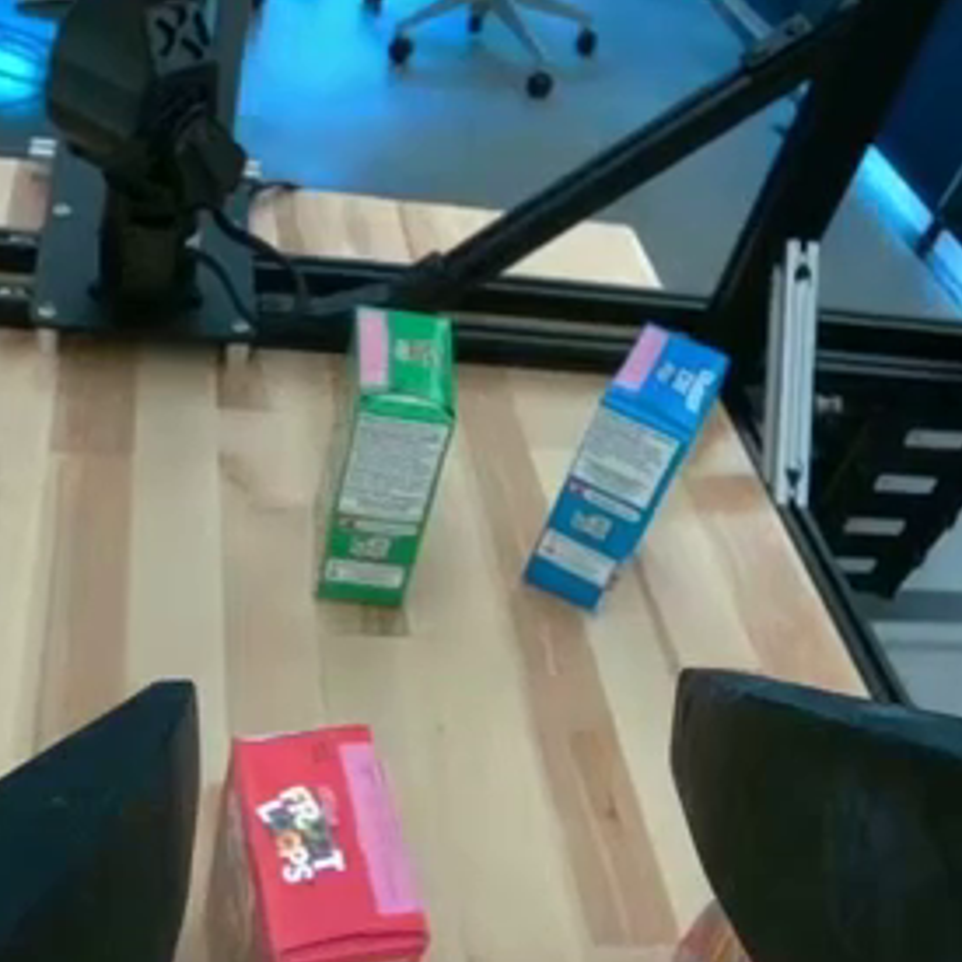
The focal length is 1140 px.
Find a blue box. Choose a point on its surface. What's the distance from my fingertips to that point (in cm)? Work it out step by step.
Where the fingertips would meet: pixel (434, 735), depth ≈ 11.0 cm
Blue box: pixel (641, 435), depth ≈ 50.4 cm
Forward = object depth - fingertip depth = 50.4 - 11.0 = 39.4 cm
Right of the fingertips ≈ 12.9 cm
Down from the fingertips ≈ -6.4 cm
Distance = sqrt(forward^2 + right^2 + down^2) = sqrt(39.4^2 + 12.9^2 + (-6.4)^2) = 41.9 cm
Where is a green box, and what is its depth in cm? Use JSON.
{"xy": [400, 418], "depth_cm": 46.7}
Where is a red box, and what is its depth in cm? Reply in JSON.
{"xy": [313, 893], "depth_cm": 30.9}
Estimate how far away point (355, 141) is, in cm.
302.0
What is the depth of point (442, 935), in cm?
44.1
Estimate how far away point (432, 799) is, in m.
0.48
